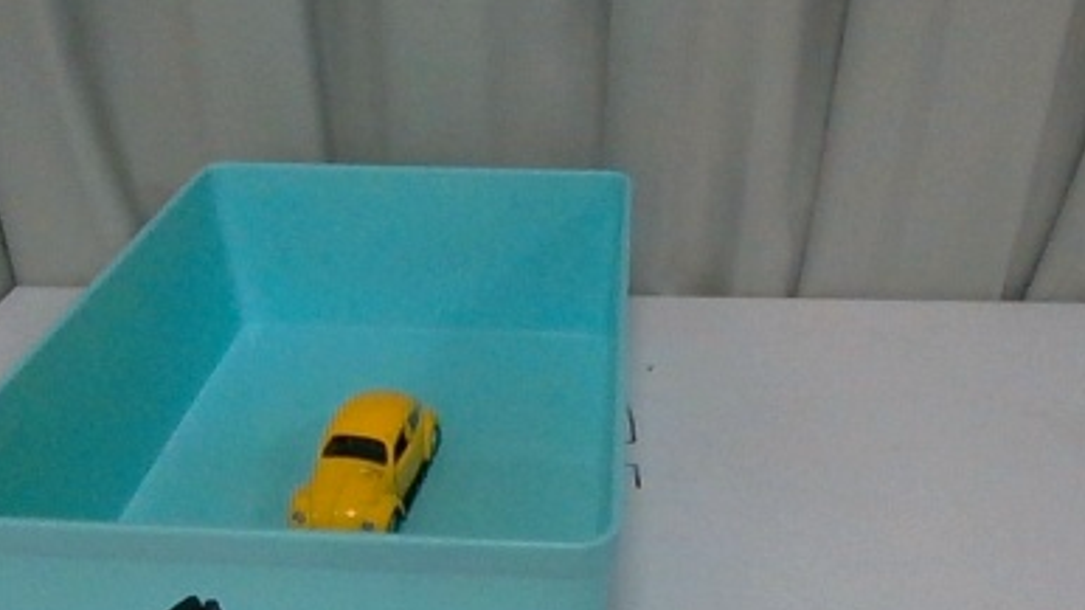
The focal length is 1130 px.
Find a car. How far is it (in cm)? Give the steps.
Location: (383, 437)
Endpoints: (320, 445), (413, 492)
Span in pixels = √((413 − 320)² + (492 − 445)²) = 104 px
True span ≈ 4.5 cm
Depth = focal length × true span / span in pixels = 1130 × 4.5 / 104 = 48.9 cm
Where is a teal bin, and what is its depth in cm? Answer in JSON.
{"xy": [122, 479], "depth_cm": 50.3}
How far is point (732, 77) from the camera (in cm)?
59.7
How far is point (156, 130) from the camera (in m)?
0.626
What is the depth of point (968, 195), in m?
0.629
